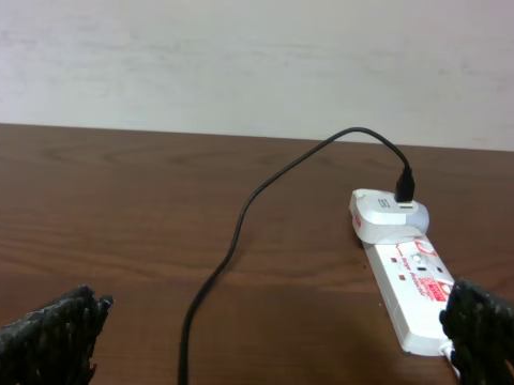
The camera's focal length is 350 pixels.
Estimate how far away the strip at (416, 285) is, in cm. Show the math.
True size ~ 15.8 cm
Edges: (379, 191), (443, 355)
Apparent size = sqrt((443 - 379)**2 + (355 - 191)**2) = 176 px
Depth = focal length * true size / apparent size = 350 * 15.8 / 176 = 31.4 cm
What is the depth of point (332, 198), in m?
0.46
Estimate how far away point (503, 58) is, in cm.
54.8
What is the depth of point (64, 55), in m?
0.56
